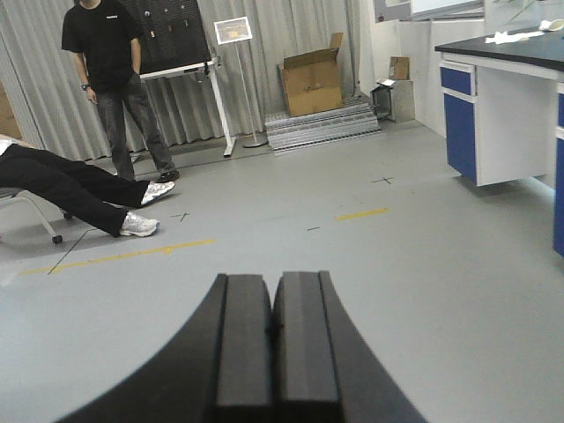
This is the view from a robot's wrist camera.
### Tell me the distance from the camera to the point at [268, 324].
Estimated at 0.10 meters.

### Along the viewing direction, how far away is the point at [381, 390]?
0.08 meters.

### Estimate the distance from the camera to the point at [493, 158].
Maybe 2.11 meters.

